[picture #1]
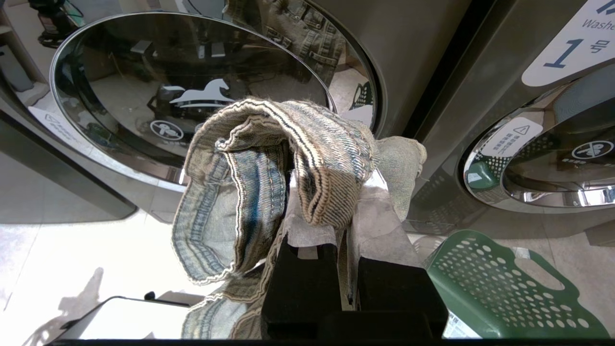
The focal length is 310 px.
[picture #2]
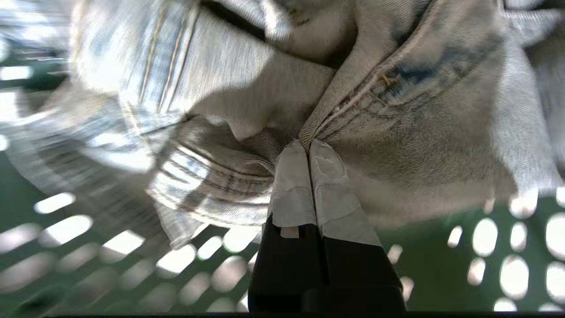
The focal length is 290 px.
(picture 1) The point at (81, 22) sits 33 centimeters from the camera.
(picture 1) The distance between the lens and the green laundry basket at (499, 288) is 80 centimeters.
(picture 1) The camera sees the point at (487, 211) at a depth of 77 centimeters.
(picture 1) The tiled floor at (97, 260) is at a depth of 97 centimeters.
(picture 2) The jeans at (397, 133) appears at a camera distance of 20 centimeters.
